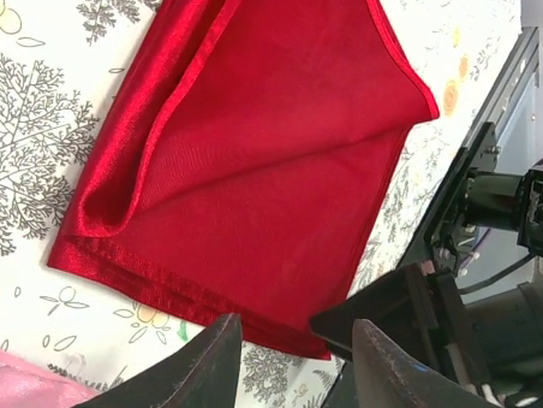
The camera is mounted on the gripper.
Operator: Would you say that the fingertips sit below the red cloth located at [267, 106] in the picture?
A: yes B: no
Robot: A
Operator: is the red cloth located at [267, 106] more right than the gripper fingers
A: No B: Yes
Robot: A
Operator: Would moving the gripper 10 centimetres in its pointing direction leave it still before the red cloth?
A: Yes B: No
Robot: A
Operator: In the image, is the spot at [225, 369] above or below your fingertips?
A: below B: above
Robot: A
